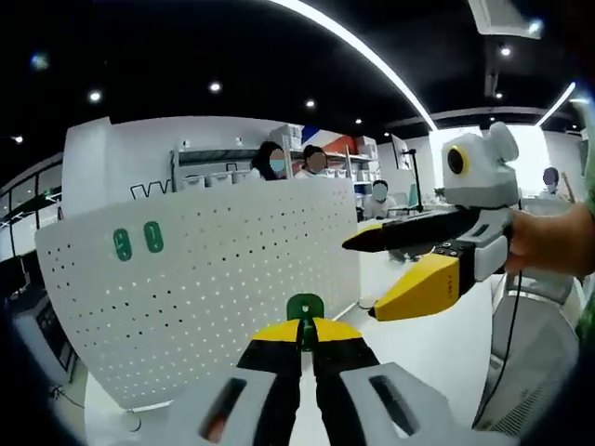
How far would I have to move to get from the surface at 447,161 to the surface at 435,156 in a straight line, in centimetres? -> about 573.0 centimetres
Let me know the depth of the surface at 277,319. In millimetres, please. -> about 366 millimetres
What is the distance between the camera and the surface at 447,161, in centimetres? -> about 13.5 centimetres
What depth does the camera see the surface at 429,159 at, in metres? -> about 4.392 metres
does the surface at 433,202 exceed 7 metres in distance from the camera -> nope
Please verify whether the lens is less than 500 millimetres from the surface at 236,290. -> yep
